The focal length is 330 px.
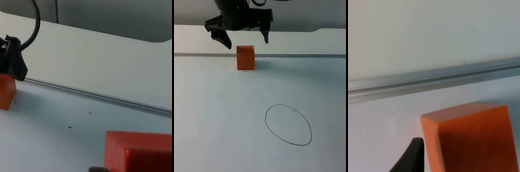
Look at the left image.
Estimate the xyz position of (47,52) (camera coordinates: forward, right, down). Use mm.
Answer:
(665, -77, -68)

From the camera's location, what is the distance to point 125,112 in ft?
1.89

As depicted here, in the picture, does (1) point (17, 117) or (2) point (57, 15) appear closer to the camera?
(1) point (17, 117)

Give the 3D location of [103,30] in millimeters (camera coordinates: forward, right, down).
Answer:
(774, 40, -126)

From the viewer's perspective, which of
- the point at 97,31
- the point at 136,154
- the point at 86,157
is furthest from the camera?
the point at 97,31

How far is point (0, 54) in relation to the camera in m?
0.43

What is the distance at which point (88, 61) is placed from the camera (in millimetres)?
653

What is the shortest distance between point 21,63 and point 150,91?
0.25 metres

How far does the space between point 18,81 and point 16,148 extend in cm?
13.7

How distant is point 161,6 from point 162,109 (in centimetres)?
22.0

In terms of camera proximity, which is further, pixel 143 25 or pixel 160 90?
pixel 143 25

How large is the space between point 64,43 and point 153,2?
18.7 cm

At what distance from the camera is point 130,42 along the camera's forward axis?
0.69m

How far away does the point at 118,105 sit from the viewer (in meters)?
0.58

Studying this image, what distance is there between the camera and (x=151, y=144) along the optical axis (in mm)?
99

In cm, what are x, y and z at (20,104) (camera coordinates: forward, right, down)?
(57.9, -11.5, 3.2)

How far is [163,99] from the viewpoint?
601mm

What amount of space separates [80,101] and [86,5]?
24.8 cm

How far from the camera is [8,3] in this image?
2.642 ft

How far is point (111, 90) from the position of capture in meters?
0.61

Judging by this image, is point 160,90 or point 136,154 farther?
point 160,90

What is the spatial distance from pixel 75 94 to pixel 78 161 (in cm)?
13.0

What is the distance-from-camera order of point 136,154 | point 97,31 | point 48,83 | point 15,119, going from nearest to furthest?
point 136,154 → point 15,119 → point 48,83 → point 97,31
